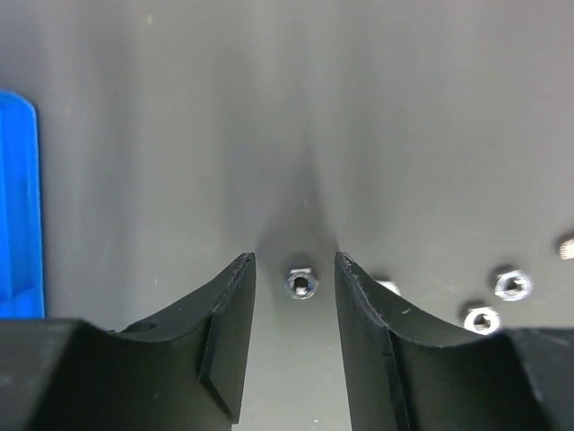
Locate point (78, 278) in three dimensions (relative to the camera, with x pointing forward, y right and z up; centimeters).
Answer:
(16.5, -10.1, -3.0)

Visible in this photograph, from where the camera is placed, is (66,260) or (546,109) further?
(66,260)

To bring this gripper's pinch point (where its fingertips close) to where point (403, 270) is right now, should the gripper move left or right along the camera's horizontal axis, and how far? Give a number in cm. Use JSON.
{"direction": "right", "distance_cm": 4.8}

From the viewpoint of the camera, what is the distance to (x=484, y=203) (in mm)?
144

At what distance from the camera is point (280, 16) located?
0.443ft

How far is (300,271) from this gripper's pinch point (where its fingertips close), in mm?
9

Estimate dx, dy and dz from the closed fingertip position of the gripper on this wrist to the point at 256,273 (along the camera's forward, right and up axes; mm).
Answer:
(9, -17, -7)

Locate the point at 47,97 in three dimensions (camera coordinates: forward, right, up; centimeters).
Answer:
(14.9, -10.5, 5.1)

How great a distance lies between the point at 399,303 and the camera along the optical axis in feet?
0.297

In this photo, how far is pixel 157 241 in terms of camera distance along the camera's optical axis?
0.519 ft

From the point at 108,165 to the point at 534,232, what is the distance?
0.605 ft

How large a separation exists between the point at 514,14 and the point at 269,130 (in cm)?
10.1

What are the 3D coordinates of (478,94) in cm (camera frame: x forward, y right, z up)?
(13.5, 7.3, 4.7)

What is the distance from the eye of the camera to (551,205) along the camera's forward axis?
142 millimetres

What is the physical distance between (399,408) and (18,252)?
16.2 centimetres

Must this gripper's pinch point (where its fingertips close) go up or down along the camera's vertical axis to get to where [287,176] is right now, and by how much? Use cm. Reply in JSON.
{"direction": "up", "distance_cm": 3.6}

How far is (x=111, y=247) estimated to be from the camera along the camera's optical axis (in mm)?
161

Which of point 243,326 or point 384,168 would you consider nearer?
point 243,326

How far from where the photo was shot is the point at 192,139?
0.485 ft

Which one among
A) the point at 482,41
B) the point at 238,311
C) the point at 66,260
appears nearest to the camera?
the point at 238,311

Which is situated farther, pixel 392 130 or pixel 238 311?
pixel 392 130

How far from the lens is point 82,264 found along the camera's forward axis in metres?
0.164

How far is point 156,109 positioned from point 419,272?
0.433 feet

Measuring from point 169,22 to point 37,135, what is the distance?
0.250ft

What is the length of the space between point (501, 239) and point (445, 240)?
0.023m

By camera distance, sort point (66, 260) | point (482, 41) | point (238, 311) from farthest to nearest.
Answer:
point (66, 260) > point (482, 41) > point (238, 311)

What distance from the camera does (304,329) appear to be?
16.2 cm
